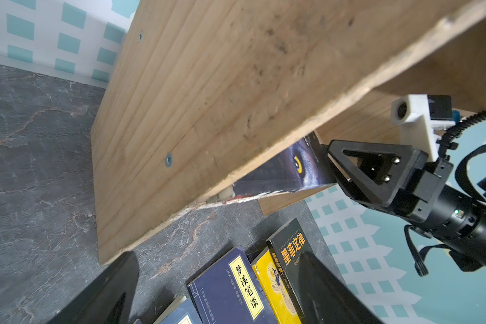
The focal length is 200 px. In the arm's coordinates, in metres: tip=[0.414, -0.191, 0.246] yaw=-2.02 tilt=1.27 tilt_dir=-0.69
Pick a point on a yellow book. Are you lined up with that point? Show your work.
Yellow book: at (264, 269)
Where the gripper would land if lowered straight down: (94, 310)
Offset right in the picture ≈ 0.286 m
Offset up in the picture ≈ 0.072 m
Picture right, in the arm's axes = (cos(yaw), sin(yaw)) = (cos(-2.02), sin(-2.02)) = (-0.434, -0.901)
Picture up, in the arm's axes = (-sin(yaw), cos(yaw)) = (0.901, -0.434)
Move = offset right · picture right + offset up · picture up = 0.286 · (-0.434, -0.901) + 0.072 · (0.901, -0.434) = (-0.059, -0.289) m
Target = tip + move = (0.414, -0.191) + (-0.059, -0.289) = (0.355, -0.480) m
Distance to move = √((-0.059)² + (-0.289)²) = 0.295 m
Lined up (within 0.02 m)? 0.295 ≥ 0.02, so no
